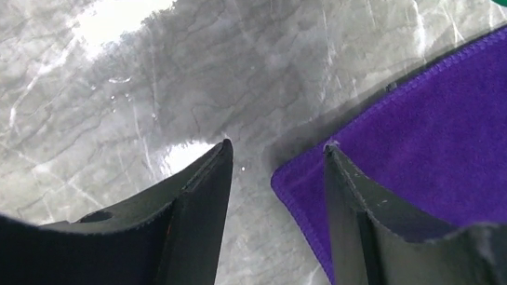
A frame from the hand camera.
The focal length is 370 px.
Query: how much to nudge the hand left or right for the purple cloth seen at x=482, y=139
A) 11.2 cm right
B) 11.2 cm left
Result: A
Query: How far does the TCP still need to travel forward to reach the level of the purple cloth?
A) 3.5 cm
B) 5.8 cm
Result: A
